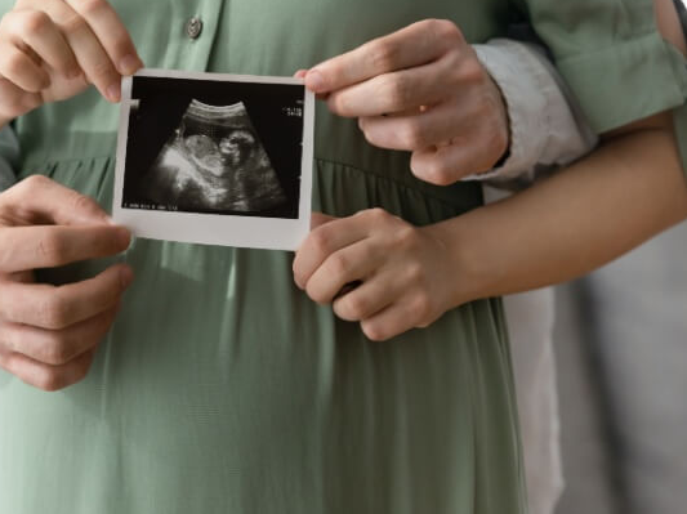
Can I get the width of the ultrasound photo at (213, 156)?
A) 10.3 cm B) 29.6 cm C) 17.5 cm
A
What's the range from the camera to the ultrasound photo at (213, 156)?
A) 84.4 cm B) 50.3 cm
A
